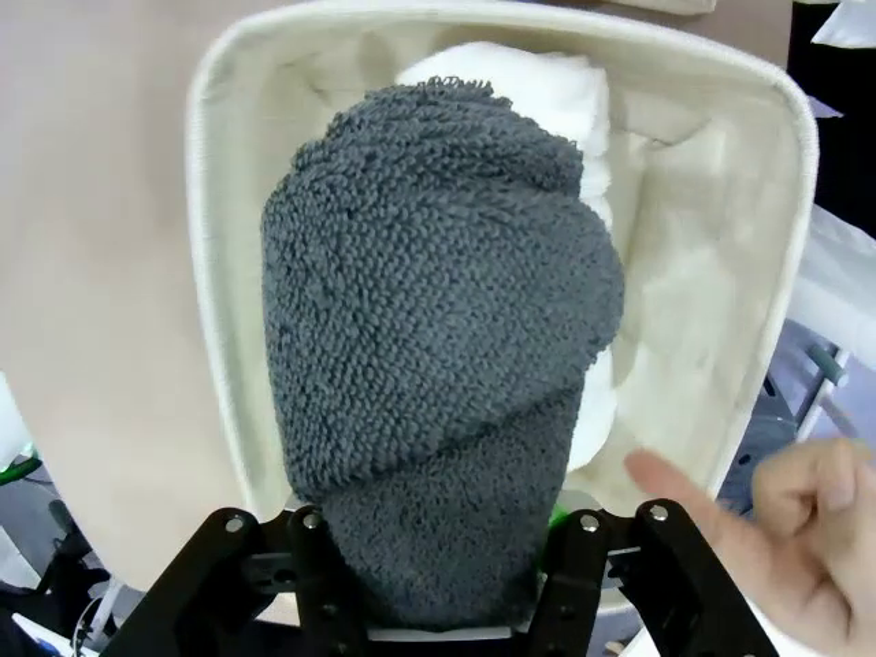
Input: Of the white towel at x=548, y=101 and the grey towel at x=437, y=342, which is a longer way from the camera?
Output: The white towel.
